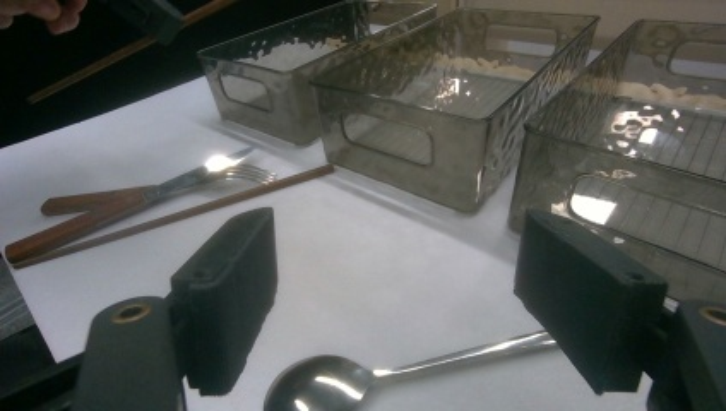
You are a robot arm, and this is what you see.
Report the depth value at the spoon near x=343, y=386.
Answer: 18.4 cm
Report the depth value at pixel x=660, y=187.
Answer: 17.2 cm
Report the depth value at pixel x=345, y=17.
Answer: 55.2 cm
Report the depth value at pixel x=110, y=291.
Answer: 24.9 cm
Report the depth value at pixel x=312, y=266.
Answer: 24.9 cm
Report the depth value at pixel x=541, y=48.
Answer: 41.5 cm
